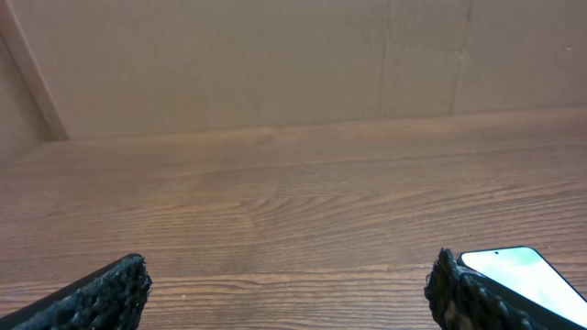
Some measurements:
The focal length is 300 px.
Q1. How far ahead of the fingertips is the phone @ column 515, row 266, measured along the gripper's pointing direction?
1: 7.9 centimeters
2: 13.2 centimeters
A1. 2

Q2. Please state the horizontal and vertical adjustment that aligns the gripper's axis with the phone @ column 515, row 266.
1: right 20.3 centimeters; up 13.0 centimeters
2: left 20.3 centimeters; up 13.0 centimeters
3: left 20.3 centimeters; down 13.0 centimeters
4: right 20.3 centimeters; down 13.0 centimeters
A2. 4

